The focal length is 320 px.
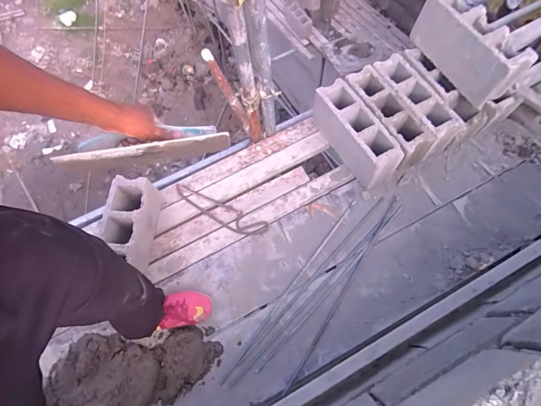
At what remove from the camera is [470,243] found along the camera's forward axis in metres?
1.22

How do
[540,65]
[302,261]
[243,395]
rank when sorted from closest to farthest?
[243,395] < [302,261] < [540,65]

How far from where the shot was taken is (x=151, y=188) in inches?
48.46

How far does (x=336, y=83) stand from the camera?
126.4 centimetres

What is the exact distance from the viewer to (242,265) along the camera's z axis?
121.4 centimetres

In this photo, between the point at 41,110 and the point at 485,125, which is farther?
the point at 485,125

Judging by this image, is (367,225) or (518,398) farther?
(367,225)

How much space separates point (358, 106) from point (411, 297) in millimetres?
743

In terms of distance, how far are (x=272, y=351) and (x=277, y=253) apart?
1.126 feet

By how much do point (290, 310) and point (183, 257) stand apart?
45.6 centimetres

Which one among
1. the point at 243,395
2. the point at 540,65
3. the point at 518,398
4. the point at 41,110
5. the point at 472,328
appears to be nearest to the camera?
the point at 41,110

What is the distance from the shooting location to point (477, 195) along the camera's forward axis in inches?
51.48

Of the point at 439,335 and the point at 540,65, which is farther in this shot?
the point at 540,65

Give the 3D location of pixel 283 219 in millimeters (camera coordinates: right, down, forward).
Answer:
(51, 66, 1274)

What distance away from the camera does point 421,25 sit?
1.27 metres

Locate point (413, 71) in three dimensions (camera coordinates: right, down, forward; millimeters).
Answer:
(585, -538, 1301)

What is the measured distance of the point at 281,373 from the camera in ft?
3.46

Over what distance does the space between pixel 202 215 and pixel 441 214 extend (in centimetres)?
96.9

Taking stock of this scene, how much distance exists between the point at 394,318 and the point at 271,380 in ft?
1.56

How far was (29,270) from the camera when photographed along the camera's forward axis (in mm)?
496

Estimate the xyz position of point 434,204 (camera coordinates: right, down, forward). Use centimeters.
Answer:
(67.0, 0.6, 129.7)

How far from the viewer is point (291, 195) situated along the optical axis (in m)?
1.32

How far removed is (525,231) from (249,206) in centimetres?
107.5
